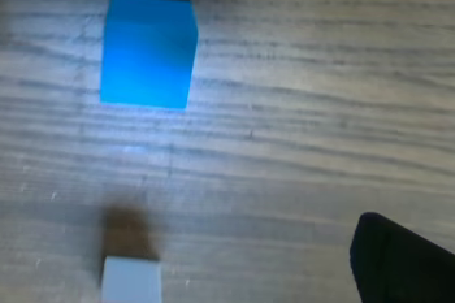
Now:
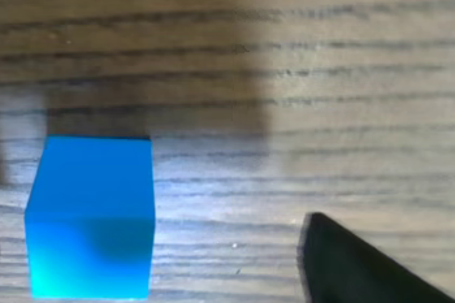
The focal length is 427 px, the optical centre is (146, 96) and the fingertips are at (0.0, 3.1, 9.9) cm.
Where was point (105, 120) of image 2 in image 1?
out of view
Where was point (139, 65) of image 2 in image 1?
out of view
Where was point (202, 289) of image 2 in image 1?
[221, 149]
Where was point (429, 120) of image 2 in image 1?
out of view
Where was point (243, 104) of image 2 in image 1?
out of view
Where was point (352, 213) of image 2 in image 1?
[345, 83]
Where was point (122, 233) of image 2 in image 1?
[173, 43]
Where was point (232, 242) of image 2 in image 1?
[248, 103]
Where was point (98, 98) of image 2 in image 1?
out of view
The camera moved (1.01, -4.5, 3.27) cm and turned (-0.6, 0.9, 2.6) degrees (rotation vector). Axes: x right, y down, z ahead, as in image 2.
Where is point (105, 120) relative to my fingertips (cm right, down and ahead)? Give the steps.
Same point in image 1: out of view, so can't triangulate
Depth ≈ 10.6 cm
Right of the camera = (x − centre x) × depth / focal length = (105 − 146) × 10.6 / 427 = -1.0 cm
Down from the camera = (y − centre y) × depth / focal length = (120 − 96) × 10.6 / 427 = 0.6 cm
From the fingertips = (right, down, depth) − fingertips = (-1.0, 0.6, 10.6) − (0.0, 3.1, 9.9) = (-1.0, -2.5, 0.7) cm
If I closed now, would that point be between the fingertips? no
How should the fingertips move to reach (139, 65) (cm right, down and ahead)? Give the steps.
Same point in image 1: out of view, so can't triangulate
Depth ≈ 10.0 cm
Right of the camera = (x − centre x) × depth / focal length = (139 − 146) × 10.0 / 427 = -0.2 cm
Down from the camera = (y − centre y) × depth / focal length = (65 − 96) × 10.0 / 427 = -0.7 cm
From the fingertips = (right, down, depth) − fingertips = (-0.2, -0.7, 10.0) − (0.0, 3.1, 9.9) = (-0.2, -3.8, 0.1) cm
If I closed now, would that point be between the fingertips? no
